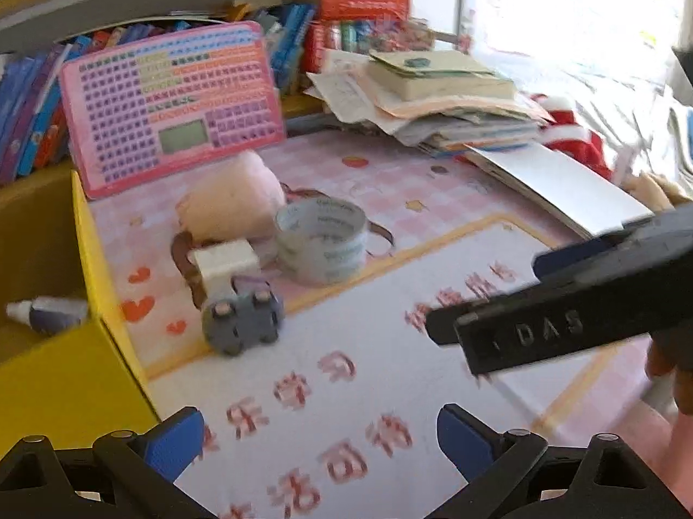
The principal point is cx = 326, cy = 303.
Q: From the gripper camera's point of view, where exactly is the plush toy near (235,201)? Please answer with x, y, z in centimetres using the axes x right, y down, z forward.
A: (-8.0, -10.2, 35.6)
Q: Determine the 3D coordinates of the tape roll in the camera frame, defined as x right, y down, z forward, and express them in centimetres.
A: (1.2, -5.5, 32.8)
